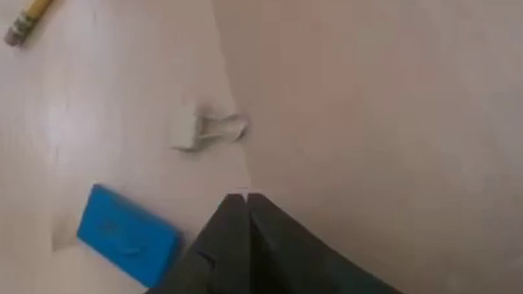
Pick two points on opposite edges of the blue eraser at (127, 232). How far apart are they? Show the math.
Real size ≈ 2.1 cm
Endpoints: (111, 261), (141, 208)
Size in pixels = √((141 - 111)² + (261 - 208)²) = 61 px
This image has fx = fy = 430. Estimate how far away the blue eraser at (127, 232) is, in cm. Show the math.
Depth = focal length · real size / size in pixels = 430 · 2.1 / 61 = 14.8 cm
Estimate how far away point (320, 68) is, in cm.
11.8
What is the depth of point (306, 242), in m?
0.08
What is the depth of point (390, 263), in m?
0.10
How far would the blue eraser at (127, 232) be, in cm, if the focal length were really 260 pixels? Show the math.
Depth = focal length · real size / size in pixels = 260 · 2.1 / 61 = 9.0 cm
